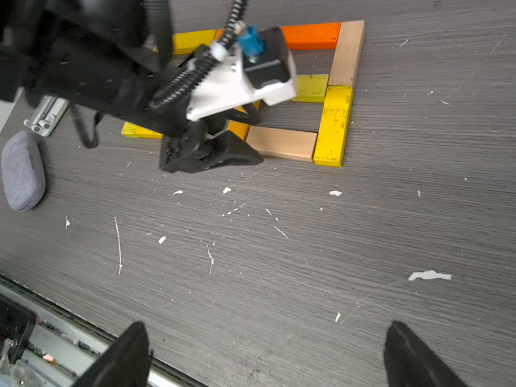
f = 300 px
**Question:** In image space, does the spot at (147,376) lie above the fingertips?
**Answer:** No.

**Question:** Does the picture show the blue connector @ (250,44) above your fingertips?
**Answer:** Yes.

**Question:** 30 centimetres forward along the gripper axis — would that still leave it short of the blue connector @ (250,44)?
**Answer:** no

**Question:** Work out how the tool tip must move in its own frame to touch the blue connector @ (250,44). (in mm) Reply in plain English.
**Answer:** The fingertips will meet the blue connector @ (250,44) after a gripper-frame move of 18 millimetres to the left, 63 millimetres up and 160 millimetres forward.

